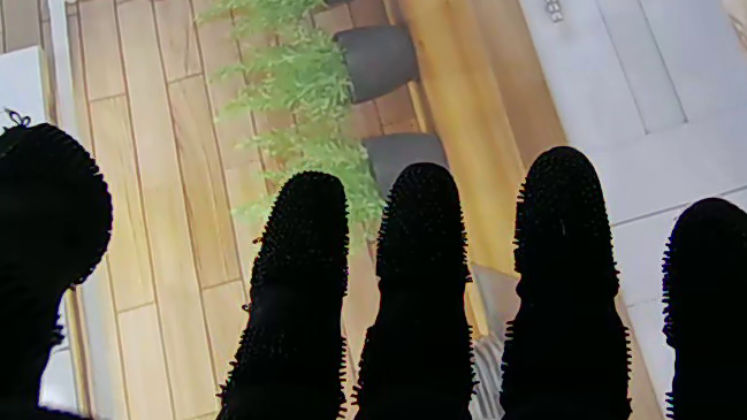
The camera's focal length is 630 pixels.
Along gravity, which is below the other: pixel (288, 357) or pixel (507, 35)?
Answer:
Pixel (507, 35) is lower.
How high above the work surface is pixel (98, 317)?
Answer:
Its height is 42.6 centimeters.
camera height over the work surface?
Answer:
The camera is at 15.9 centimeters.
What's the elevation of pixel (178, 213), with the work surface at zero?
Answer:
It's 36.9 centimeters up.
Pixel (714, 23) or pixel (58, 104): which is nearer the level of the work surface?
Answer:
Pixel (714, 23) is lower.
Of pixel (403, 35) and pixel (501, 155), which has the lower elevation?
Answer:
It's pixel (501, 155).
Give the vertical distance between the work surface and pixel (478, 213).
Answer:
Its height is 18.2 centimeters.
